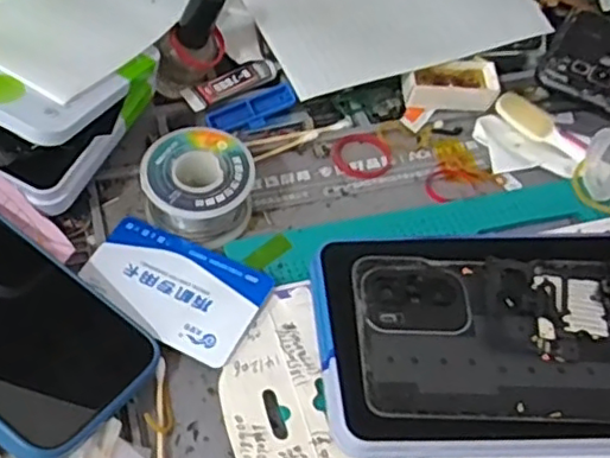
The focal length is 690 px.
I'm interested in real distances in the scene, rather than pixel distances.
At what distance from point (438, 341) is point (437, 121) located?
0.146m

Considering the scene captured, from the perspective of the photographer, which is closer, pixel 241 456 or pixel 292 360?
pixel 241 456

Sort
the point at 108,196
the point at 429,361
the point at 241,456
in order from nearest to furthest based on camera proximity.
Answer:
the point at 241,456
the point at 429,361
the point at 108,196

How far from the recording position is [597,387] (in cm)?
31.2

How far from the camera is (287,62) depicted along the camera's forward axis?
38.0 cm

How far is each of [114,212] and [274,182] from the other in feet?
0.285

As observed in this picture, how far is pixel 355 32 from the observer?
40.8 centimetres

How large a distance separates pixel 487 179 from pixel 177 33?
181 mm

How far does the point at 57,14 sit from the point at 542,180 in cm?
26.9

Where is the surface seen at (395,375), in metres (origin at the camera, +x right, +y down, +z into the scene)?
(0.036, 0.062, 0.300)

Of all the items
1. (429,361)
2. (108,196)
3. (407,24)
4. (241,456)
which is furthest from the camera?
(407,24)

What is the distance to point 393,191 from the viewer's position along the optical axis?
381 mm

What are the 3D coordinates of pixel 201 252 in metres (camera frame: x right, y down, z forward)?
(-0.051, 0.012, 0.332)

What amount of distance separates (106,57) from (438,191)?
0.607 feet

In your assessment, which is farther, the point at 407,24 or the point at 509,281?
the point at 407,24

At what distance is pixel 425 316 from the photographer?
31.8 cm

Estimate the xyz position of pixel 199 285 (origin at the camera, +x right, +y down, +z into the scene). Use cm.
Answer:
(-5.0, 2.7, 32.0)

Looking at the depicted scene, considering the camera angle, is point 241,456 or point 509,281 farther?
point 509,281

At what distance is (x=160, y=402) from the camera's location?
0.942 ft

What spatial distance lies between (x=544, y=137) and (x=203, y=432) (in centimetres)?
24.3

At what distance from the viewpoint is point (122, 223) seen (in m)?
0.341

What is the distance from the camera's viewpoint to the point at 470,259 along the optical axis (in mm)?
337

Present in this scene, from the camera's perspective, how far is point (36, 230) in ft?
1.052
